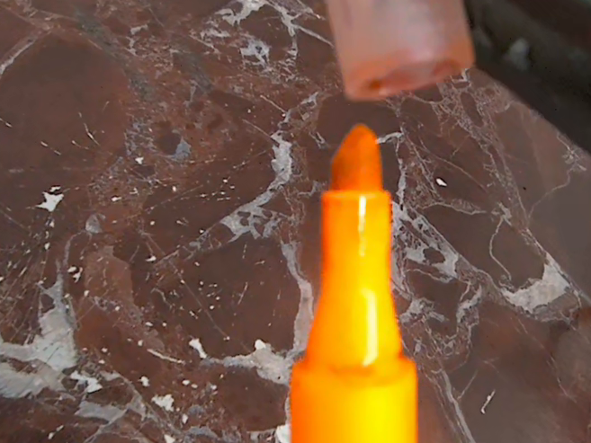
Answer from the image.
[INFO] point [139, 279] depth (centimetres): 29.5
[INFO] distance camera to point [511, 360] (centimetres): 33.4
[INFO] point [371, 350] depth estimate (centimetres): 6.7
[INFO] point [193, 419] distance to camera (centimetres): 26.2
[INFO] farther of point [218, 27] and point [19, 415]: point [218, 27]
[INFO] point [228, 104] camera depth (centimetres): 38.9
